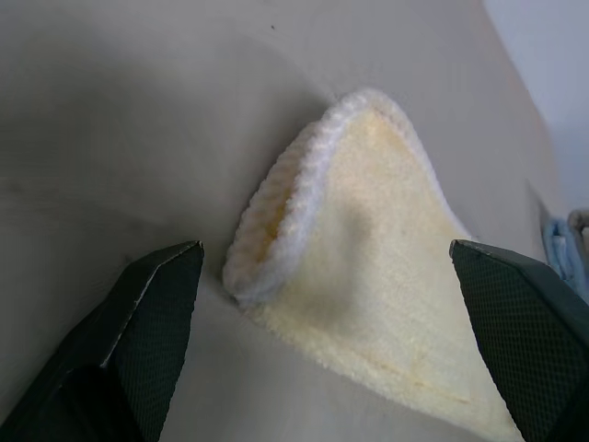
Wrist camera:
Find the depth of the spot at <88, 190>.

8.1 cm

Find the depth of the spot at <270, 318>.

10.6 cm

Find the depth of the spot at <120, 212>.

8.5 cm

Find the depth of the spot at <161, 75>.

10.1 cm

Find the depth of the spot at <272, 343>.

10.7 cm

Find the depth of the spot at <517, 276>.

7.2 cm

